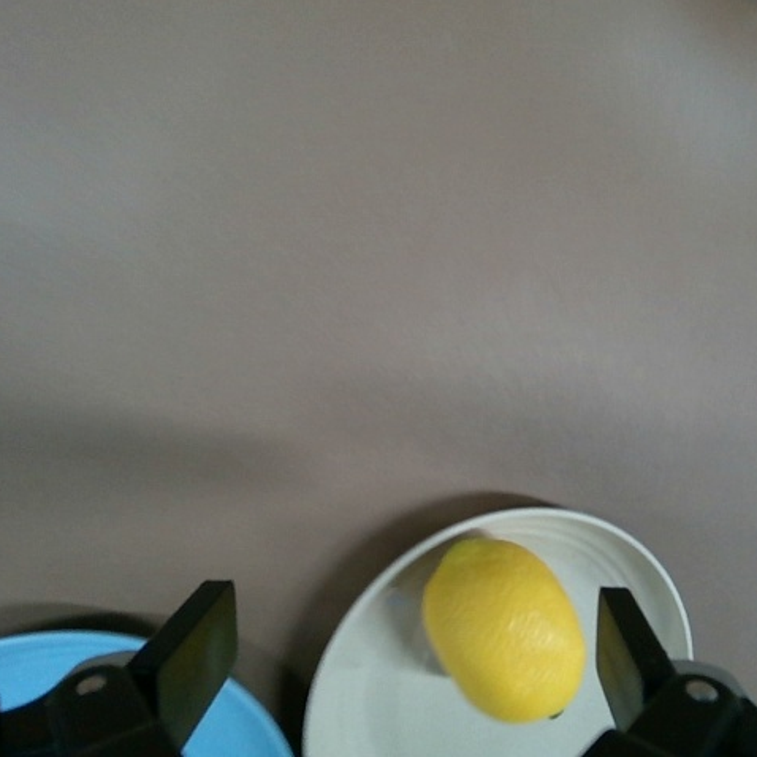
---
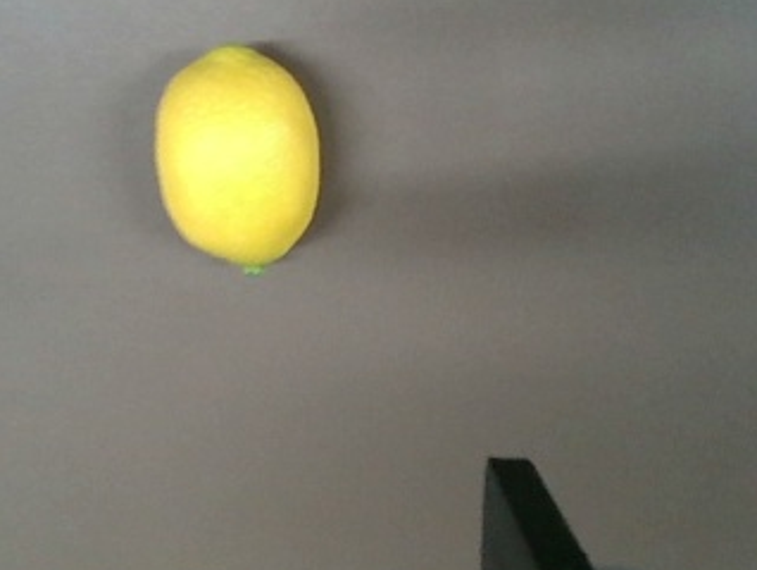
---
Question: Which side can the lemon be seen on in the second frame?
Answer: Left.

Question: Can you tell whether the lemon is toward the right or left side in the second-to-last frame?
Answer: Right.

